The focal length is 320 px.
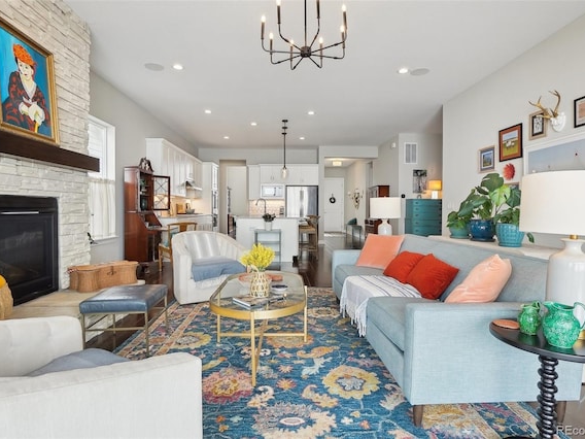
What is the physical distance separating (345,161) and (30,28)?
10149 mm

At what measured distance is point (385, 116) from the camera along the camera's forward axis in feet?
21.9

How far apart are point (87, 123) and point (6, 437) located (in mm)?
3528

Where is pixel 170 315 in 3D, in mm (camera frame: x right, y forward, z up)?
(-1258, 3295, -993)

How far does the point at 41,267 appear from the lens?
114 inches

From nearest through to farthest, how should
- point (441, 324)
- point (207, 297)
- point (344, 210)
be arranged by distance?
point (441, 324) < point (207, 297) < point (344, 210)

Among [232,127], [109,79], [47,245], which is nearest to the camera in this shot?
[47,245]

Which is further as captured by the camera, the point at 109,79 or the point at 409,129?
the point at 409,129

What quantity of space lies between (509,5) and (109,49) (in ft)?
14.4

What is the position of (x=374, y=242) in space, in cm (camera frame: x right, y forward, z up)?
(93, 362, -26)

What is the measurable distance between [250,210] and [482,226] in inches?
306

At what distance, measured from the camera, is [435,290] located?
241 centimetres

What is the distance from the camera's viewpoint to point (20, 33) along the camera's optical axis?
2.54m

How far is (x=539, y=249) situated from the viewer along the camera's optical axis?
2700 millimetres

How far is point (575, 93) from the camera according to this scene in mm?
3404

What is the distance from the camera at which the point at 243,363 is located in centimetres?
230

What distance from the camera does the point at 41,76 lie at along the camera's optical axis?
2.78 metres

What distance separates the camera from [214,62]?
166 inches

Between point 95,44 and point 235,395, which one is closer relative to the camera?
point 235,395

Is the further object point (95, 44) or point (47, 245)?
point (95, 44)

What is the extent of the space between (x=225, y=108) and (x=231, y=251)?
10.3 feet

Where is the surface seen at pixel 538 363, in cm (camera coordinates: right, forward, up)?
(125, 162, -73)

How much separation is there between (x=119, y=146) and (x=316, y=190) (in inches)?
225
